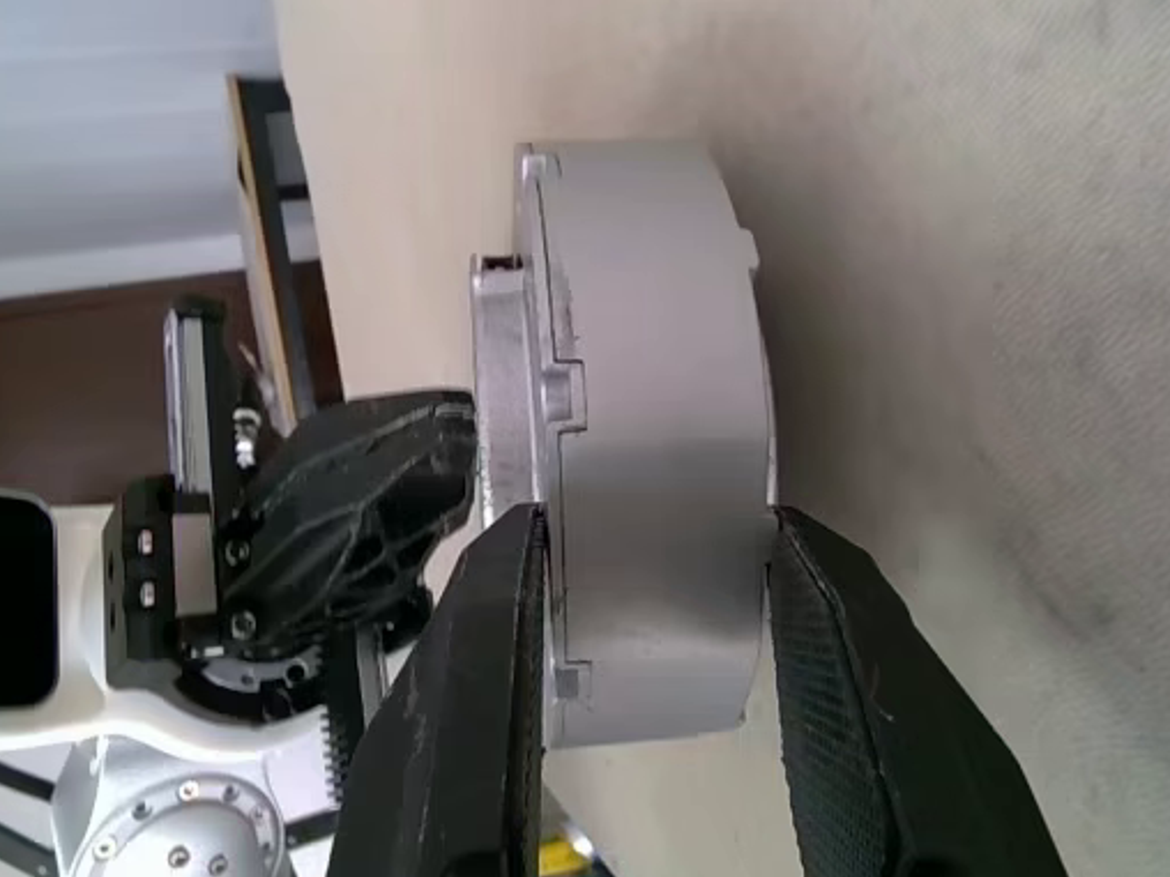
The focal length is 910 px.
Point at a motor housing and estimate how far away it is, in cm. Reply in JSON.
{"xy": [652, 436], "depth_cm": 9.1}
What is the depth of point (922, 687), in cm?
7.0
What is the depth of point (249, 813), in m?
0.253
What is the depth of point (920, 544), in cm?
11.0
